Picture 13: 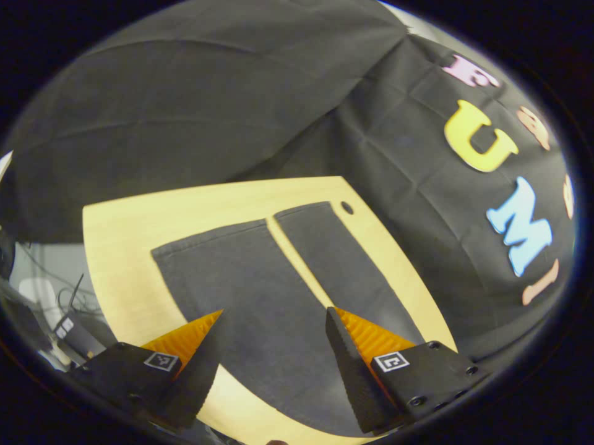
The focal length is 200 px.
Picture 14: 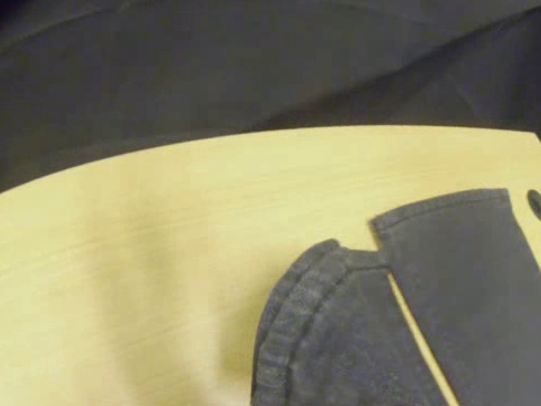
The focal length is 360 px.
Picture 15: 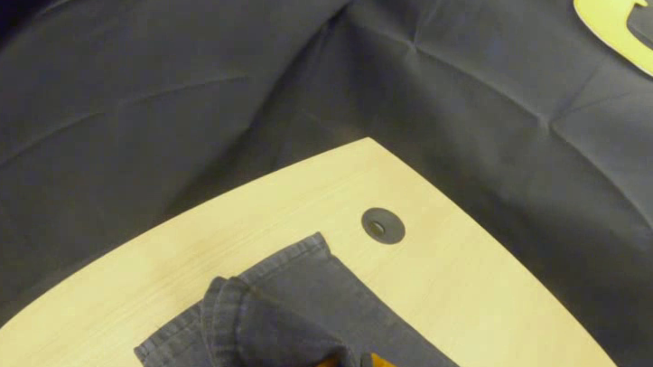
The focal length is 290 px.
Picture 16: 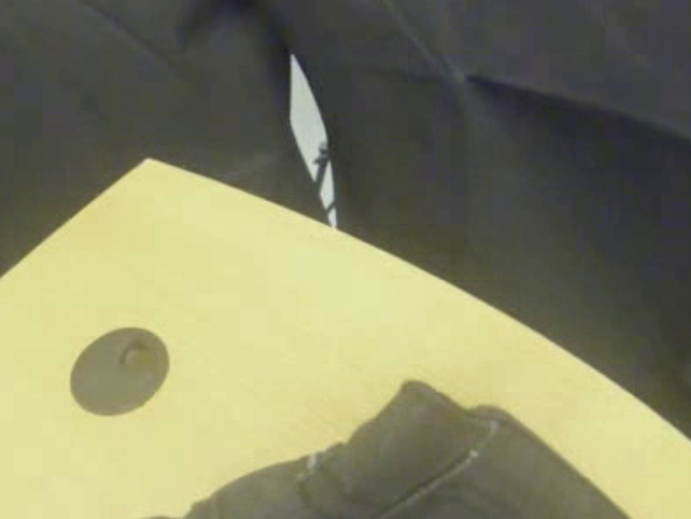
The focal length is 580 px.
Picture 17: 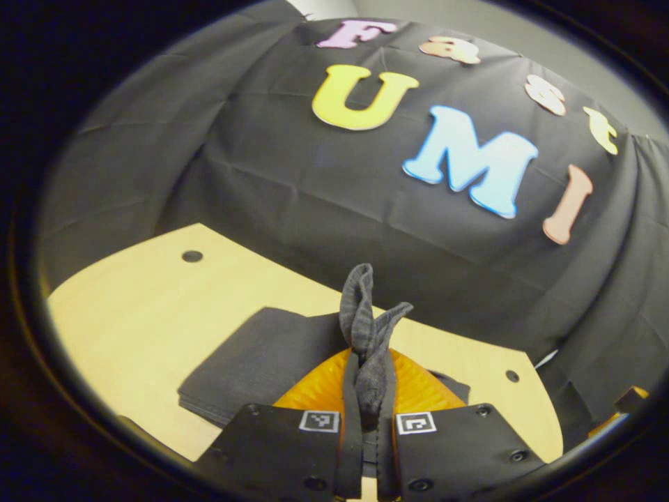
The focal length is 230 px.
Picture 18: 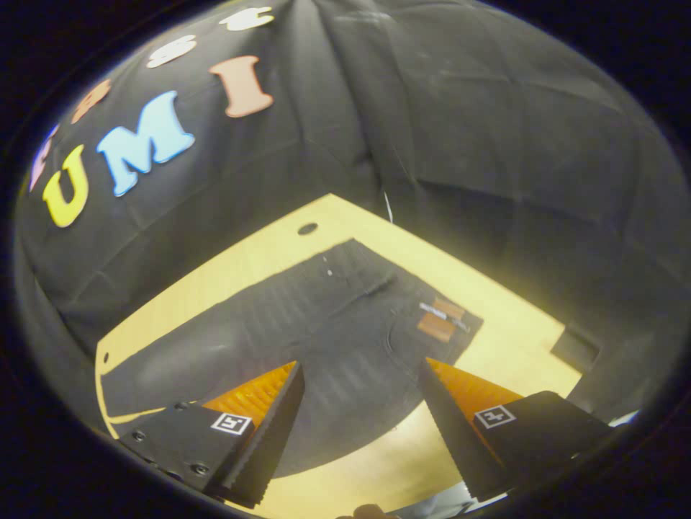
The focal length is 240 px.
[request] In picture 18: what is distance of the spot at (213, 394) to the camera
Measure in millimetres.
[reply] 241
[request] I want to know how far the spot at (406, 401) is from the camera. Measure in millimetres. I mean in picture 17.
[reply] 69
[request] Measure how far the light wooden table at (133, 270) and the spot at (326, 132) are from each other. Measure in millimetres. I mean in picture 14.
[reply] 228
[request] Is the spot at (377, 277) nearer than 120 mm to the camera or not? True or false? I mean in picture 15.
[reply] false
